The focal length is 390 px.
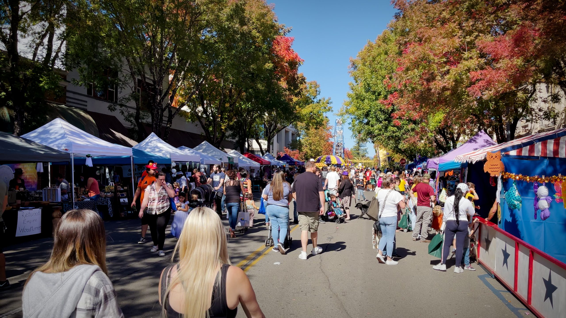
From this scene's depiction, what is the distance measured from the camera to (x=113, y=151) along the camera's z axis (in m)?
12.6

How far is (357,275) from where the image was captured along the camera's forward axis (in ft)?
22.4

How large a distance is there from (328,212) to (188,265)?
11462 mm

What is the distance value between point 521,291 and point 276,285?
354cm

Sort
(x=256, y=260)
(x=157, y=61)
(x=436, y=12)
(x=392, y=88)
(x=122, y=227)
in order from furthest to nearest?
(x=392, y=88), (x=157, y=61), (x=436, y=12), (x=122, y=227), (x=256, y=260)

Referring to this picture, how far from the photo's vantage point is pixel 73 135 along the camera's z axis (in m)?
12.2

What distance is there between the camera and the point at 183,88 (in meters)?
23.5

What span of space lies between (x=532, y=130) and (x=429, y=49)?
37.8 feet

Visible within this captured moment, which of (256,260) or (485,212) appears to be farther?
(485,212)

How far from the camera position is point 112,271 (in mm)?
6848

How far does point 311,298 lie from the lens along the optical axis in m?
5.55

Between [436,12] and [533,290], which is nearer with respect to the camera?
[533,290]

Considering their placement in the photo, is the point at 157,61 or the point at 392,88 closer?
the point at 157,61

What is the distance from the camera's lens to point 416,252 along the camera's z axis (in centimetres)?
889

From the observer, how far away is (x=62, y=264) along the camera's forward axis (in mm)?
2207

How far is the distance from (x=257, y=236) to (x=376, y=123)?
837 inches

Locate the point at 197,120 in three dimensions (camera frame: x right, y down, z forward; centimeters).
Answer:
(-694, -312, 3164)

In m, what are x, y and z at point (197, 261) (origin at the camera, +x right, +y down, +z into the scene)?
(-0.50, 0.60, 2.28)

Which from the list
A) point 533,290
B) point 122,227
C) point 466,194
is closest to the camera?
point 533,290

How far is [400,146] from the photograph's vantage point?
2909 cm

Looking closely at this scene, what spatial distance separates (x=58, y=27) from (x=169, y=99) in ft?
29.2

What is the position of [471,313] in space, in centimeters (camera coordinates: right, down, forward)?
(246, 200, 508)

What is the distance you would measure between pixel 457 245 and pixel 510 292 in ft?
4.05
